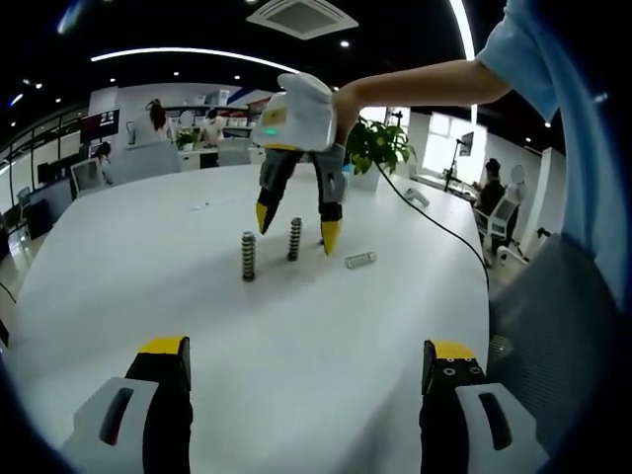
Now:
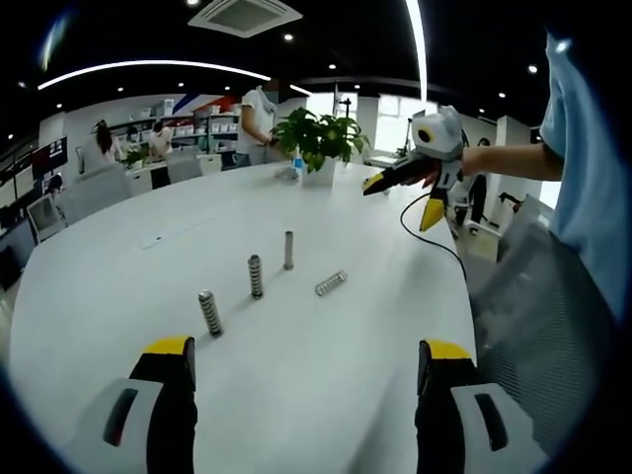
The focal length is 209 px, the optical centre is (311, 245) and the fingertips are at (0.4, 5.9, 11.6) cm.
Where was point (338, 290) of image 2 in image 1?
[366, 267]
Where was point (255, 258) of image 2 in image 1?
[298, 220]
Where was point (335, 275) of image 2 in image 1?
[366, 253]
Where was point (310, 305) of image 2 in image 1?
[339, 274]
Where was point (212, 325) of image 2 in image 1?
[247, 269]
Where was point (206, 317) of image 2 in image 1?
[244, 259]
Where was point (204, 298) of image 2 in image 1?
[248, 239]
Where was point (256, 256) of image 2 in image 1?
[299, 219]
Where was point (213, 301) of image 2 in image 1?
[254, 247]
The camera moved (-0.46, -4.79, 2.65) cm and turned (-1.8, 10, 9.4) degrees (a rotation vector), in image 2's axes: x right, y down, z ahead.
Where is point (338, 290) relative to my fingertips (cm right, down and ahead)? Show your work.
Same point in image 1: (366, 267)
Lens distortion: small
Without the rotation = (366, 267) rotated by (1.8, -10, -9.4) degrees = (331, 254)
Parallax in y = 254 - 290 = -36 px
Pixels from centre = 254 - 245 = 9 px
Depth = (focal length · move down - pixels from centre · move ahead) / parallax = (209 · (-4.79) - 9 · 2.65) / (-36) = (-1001.11 - 23.85) / (-36) = -1024.96 / (-36) = 28.5 cm
Right of the camera = (x - centre x) · depth / focal length = (338 - 311) · 28.5 / 209 = 3.7 cm
Down from the camera = (y - centre y) · depth / focal length = (290 - 245) · 28.5 / 209 = 6.1 cm
From the fingertips = (right, down, depth) - fingertips = (3.7, 6.1, 28.5) - (0.4, 5.9, 11.6) = (3.3, 0.2, 16.9) cm
Between the fingers? no
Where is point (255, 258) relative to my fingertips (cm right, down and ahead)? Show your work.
Same point in image 1: (298, 220)
Lens distortion: small
Without the rotation = (298, 220) rotated by (1.8, -10, -9.4) degrees = (256, 218)
Parallax in y = 218 - 258 = -40 px
Pixels from centre = 218 - 245 = -27 px
Depth = (focal length · move down - pixels from centre · move ahead) / parallax = (209 · (-4.79) - (-27) · 2.65) / (-40) = (-1001.11 - (-71.55)) / (-40) = -929.56 / (-40) = 23.2 cm
Right of the camera ≈ -6.4 cm
Down from the camera ≈ 1.5 cm
From the fingertips = (right, down, depth) - fingertips = (-6.4, 1.5, 23.2) - (0.4, 5.9, 11.6) = (-6.8, -4.4, 11.6) cm
Between the fingers? no
